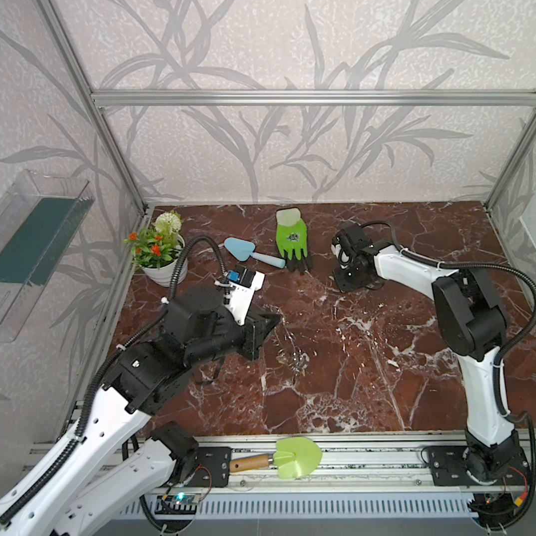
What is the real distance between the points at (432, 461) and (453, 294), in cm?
41.5
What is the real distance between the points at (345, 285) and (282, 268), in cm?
21.5
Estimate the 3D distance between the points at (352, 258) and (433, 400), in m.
0.38
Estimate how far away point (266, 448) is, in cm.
78.1
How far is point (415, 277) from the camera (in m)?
0.65
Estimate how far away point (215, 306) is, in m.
0.51
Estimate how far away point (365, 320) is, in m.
0.96
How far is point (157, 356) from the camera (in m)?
0.50
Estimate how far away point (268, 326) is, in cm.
66.9
